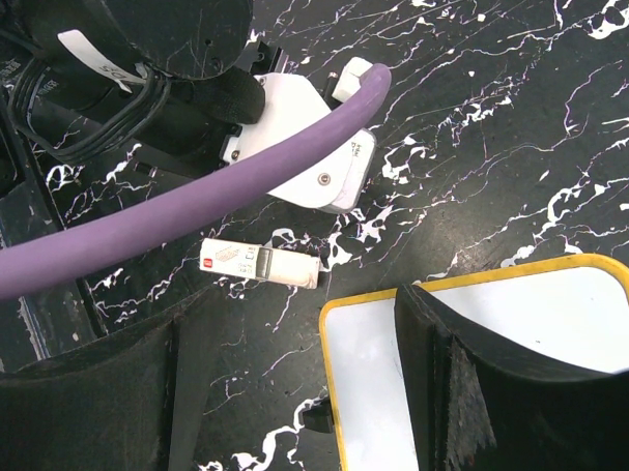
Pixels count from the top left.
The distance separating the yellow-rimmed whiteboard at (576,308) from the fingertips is 0.125 meters.
